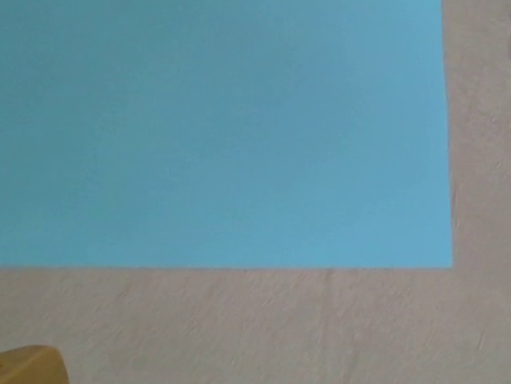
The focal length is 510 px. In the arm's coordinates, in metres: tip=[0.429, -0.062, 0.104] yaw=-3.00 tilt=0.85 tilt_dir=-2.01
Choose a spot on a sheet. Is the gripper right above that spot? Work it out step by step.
Sheet: at (185, 62)
Going straight down, the gripper lands at: (175, 331)
Gap right in the image: about -0.004 m
Gap up in the image: about 0.091 m
Image right, in the arm's axes = (cos(yaw), sin(yaw)) = (cos(-3.00), sin(-3.00)) = (-0.990, -0.141)
Image up, in the arm's axes = (-sin(yaw), cos(yaw)) = (0.141, -0.990)
Move = gap right * image right + gap up * image up = -0.004 * (-0.990, -0.141) + 0.091 * (0.141, -0.990) = (0.017, -0.090) m
Goal = tip + move = (0.429, -0.062) + (0.017, -0.090) = (0.446, -0.152) m
Distance to move = sqrt(0.017^2 + (-0.090)^2) = 0.092 m
Lined up (within 0.02 m)? 0.092 >= 0.02, so no
